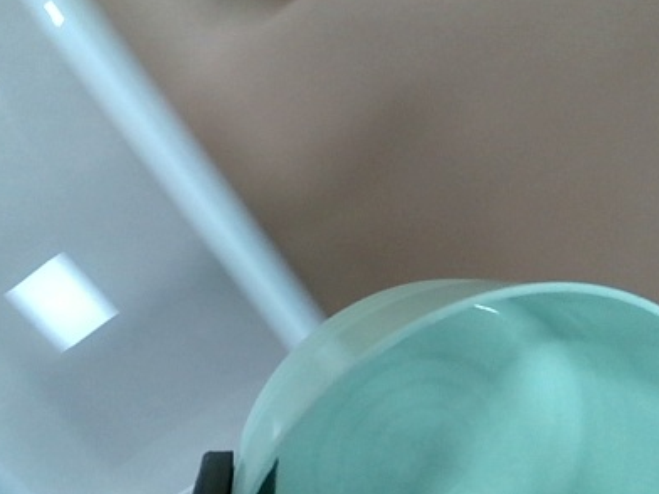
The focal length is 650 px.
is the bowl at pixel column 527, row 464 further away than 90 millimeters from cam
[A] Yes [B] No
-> [A]
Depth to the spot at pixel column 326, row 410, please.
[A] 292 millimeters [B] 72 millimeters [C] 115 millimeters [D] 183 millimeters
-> [D]
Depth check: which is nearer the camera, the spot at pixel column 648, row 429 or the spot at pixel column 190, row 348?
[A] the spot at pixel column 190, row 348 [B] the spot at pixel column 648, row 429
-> [B]
